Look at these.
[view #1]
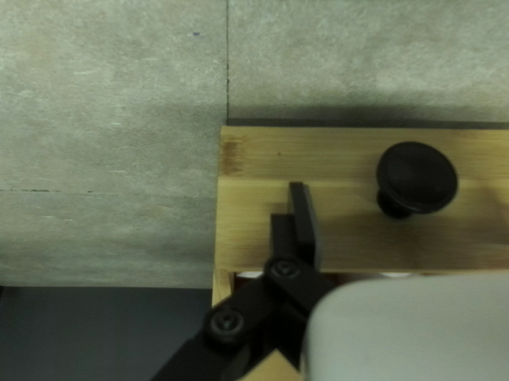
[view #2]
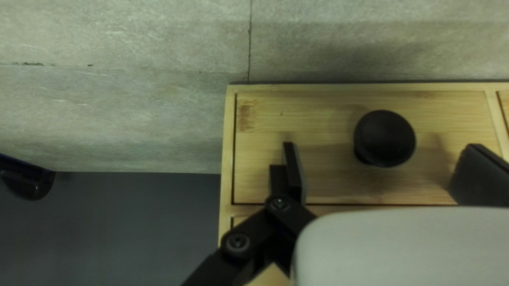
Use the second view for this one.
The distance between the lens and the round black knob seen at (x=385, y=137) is 15.4 cm.
